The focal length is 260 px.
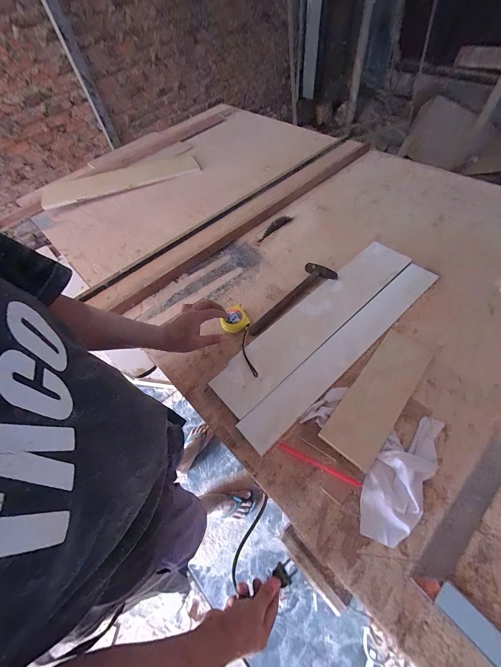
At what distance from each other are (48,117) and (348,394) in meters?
2.433

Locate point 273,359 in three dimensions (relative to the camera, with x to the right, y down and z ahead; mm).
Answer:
(52, 60, 595)

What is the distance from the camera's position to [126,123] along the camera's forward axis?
78.80 inches

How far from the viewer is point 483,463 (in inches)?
18.59

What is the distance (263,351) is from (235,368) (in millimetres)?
74

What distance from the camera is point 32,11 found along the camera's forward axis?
1463mm

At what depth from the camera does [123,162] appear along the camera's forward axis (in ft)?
4.052

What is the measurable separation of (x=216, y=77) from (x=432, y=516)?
297.2cm

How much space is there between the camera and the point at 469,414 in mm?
519

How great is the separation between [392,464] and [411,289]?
1.455 ft

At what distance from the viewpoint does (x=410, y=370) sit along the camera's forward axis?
0.572m

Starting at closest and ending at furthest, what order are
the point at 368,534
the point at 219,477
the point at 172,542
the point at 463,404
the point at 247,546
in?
the point at 368,534, the point at 172,542, the point at 463,404, the point at 247,546, the point at 219,477

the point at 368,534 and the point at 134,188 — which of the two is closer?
the point at 368,534

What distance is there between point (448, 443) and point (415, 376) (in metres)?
0.137

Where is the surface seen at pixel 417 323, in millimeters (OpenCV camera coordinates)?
(400, -23, 627)

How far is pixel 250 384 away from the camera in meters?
0.567

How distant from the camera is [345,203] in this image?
972 millimetres

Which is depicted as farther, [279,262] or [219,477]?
[219,477]

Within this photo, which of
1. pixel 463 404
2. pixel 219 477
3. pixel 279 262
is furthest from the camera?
pixel 219 477

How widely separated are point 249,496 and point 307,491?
0.800 metres

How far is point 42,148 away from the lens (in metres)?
1.721

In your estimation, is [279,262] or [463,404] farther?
[279,262]

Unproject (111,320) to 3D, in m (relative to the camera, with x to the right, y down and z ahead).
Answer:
(-0.256, -0.024, 0.483)
